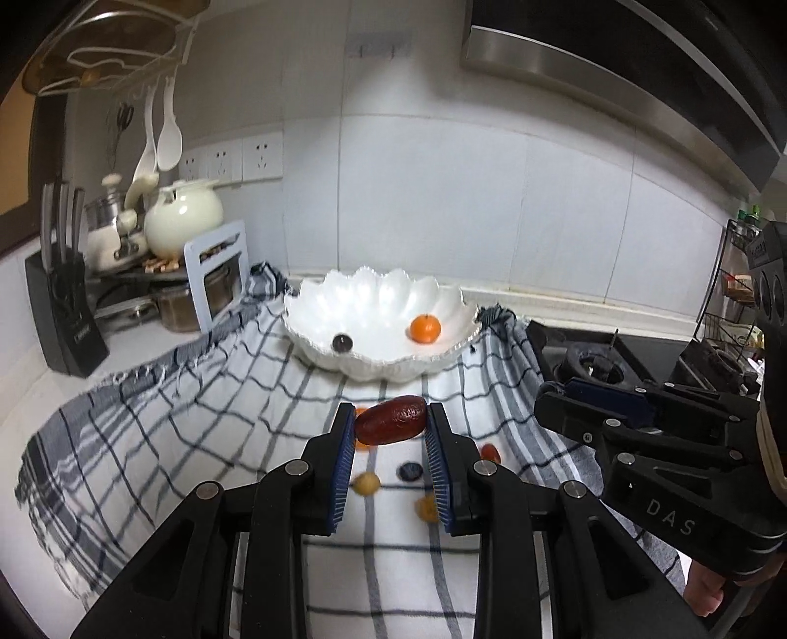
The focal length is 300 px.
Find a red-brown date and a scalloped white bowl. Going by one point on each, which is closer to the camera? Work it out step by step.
Red-brown date: pixel (391, 426), depth ≈ 11.5 cm
Scalloped white bowl: pixel (379, 315), depth ≈ 52.1 cm
Compare the depths: 11.5 < 52.1
Answer: red-brown date
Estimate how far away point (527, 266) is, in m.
0.545
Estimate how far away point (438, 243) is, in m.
0.538
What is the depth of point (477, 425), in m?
0.326
